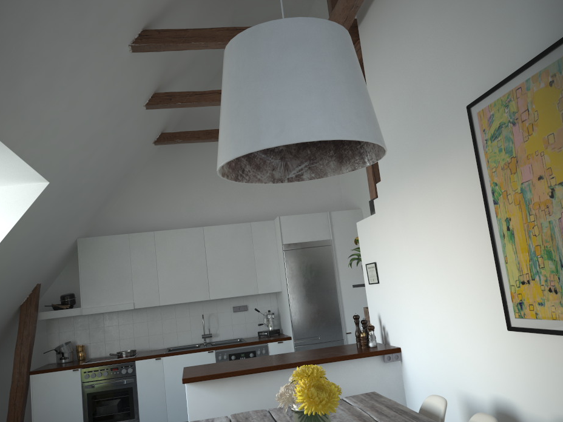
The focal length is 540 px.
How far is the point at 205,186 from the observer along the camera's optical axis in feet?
23.9

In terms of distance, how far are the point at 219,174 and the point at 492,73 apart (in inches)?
58.0

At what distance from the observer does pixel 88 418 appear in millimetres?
5887

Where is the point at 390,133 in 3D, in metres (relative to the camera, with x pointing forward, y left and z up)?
(4.01, -0.81, 0.58)

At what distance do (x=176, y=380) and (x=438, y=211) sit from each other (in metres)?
3.97

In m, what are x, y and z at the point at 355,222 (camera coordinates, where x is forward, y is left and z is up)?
(6.75, -0.92, -0.14)

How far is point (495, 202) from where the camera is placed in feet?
8.83

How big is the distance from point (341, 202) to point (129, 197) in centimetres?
288

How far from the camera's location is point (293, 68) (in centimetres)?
195

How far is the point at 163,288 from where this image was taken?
256 inches

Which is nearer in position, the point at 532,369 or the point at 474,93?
the point at 532,369

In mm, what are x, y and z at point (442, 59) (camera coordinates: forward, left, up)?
(3139, -942, 889)

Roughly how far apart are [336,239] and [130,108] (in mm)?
2925

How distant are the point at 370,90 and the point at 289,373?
2311mm

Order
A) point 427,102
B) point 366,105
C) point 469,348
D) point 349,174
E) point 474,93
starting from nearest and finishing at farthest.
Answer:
point 366,105, point 474,93, point 469,348, point 427,102, point 349,174

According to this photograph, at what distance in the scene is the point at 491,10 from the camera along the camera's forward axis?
2622 millimetres

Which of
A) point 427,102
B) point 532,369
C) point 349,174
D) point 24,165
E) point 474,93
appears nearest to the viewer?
point 532,369

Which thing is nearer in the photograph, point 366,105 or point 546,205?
point 366,105

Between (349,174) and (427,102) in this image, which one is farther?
(349,174)

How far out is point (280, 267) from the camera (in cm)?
671

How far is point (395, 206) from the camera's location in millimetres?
4035

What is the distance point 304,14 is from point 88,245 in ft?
12.6

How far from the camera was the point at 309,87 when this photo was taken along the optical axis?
1933 millimetres
